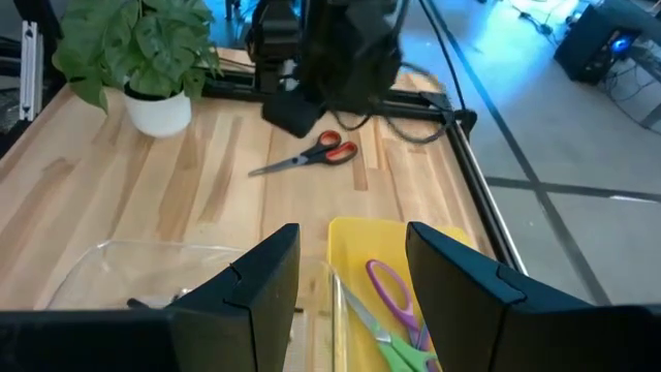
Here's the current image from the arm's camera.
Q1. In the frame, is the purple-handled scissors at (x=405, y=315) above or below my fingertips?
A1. below

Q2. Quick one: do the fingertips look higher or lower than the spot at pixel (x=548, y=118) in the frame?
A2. lower

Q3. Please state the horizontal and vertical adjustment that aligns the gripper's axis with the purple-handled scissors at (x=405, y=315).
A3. 82 mm to the right; 240 mm down

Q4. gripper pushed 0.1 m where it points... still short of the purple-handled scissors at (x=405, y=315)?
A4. yes

